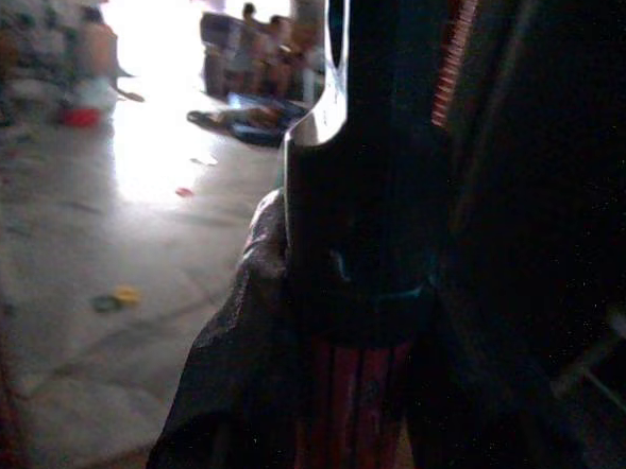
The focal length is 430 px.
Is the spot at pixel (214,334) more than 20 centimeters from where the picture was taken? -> no
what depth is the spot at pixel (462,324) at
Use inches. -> 2.6 inches
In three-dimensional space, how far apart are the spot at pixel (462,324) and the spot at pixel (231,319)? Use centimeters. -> 3.5 centimeters
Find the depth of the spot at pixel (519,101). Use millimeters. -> 954 millimeters
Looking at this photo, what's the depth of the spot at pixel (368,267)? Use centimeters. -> 6.1 centimeters
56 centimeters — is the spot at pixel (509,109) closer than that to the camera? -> no
